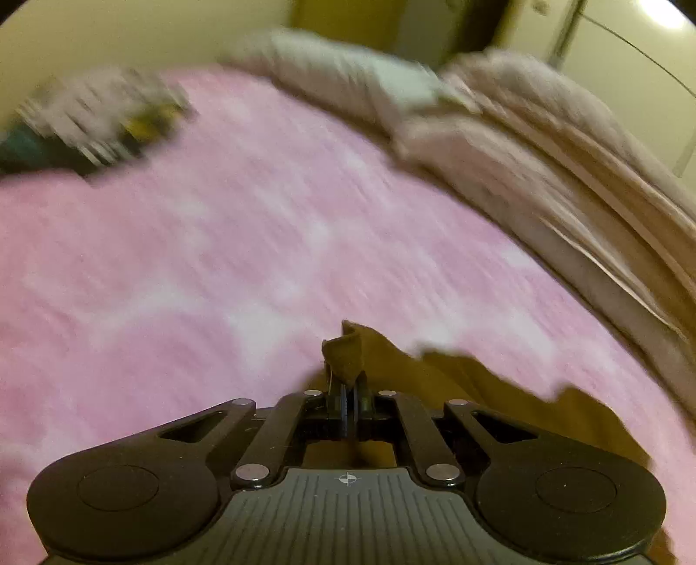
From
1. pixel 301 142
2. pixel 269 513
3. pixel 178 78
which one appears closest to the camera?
pixel 269 513

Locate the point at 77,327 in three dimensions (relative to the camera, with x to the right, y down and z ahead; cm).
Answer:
(-17.8, 1.5, 16.3)

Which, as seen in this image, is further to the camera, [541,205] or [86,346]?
[541,205]

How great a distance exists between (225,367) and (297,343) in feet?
0.164

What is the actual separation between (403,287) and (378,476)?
0.230 m

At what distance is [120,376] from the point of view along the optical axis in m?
0.156

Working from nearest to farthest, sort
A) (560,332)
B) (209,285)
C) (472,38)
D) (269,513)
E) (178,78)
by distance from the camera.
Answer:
1. (269,513)
2. (209,285)
3. (560,332)
4. (178,78)
5. (472,38)

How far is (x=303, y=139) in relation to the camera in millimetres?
445

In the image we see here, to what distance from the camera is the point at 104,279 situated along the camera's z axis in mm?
194

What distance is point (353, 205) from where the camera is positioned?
13.72 inches

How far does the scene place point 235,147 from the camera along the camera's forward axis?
1.245 feet

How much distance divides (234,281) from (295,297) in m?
0.047

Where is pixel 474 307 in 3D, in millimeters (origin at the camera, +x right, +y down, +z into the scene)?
(119, 2, 287)

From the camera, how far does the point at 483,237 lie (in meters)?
0.387

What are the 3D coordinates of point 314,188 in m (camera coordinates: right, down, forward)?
(-0.034, -0.132, 0.352)

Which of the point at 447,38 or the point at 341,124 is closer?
the point at 341,124

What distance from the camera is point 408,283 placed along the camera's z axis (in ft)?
0.934

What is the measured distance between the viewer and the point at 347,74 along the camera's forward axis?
0.512 metres

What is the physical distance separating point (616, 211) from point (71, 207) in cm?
60.3

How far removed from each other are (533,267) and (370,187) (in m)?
0.236

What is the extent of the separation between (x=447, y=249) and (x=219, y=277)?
0.772ft

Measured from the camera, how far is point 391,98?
1.501 ft

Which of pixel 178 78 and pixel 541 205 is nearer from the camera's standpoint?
pixel 541 205
